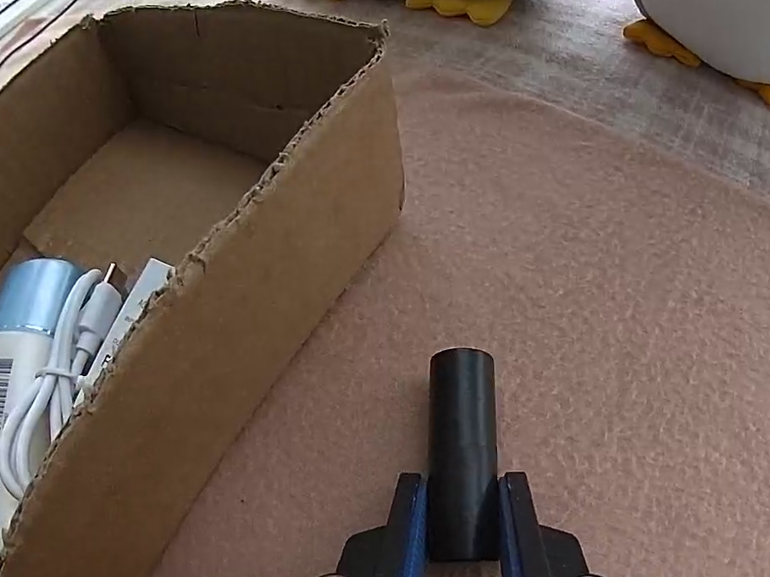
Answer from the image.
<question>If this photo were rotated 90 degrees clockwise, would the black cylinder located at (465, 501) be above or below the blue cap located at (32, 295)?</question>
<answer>Below</answer>
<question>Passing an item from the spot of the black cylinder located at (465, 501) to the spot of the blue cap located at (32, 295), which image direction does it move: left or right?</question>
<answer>Left</answer>
